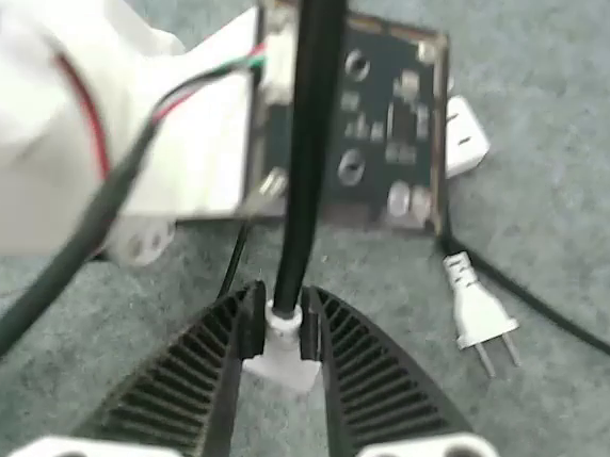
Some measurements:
Question: Give the pixel coordinates of the loose white two-prong plug.
Answer: (479, 319)

Question: What's the camera's distance to the spot at (461, 376) (centimetres)? Roughly is fine. Spell it out.
Answer: Twenty-one centimetres.

